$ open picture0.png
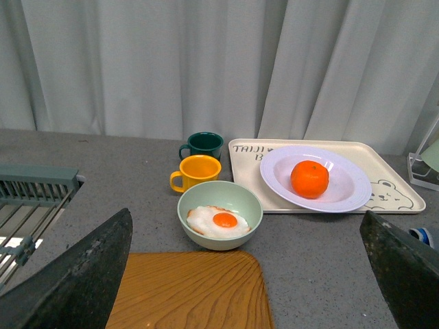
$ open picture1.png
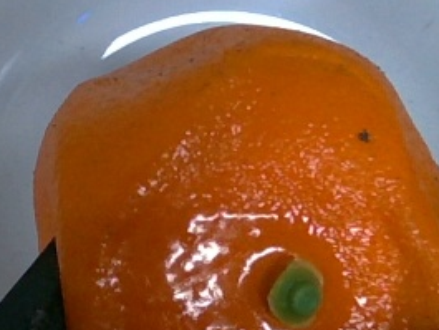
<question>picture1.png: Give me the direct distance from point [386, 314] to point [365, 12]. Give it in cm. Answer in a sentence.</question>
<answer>The direct distance between point [386, 314] and point [365, 12] works out to 11.7 cm.</answer>
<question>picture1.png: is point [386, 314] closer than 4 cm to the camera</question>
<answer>Nope</answer>
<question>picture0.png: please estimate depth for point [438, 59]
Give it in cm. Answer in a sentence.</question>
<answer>The camera is separated from point [438, 59] by 58.9 cm.</answer>
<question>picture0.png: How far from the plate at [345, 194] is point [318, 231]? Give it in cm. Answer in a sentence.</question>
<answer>Point [318, 231] and the plate at [345, 194] are 12.6 cm apart.</answer>
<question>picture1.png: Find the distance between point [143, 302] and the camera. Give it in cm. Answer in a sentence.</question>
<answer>The distance from the camera to point [143, 302] comes out to 8.0 cm.</answer>
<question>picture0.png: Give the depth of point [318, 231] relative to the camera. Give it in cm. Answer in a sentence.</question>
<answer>The camera is separated from point [318, 231] by 47.8 cm.</answer>
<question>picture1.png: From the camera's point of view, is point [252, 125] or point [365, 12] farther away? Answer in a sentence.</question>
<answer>Of the two, point [365, 12] and point [252, 125], the farther is point [365, 12].</answer>
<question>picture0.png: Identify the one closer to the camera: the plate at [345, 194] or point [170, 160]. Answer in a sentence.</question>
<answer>Between the plate at [345, 194] and point [170, 160], the one that comes first in depth is the plate at [345, 194].</answer>
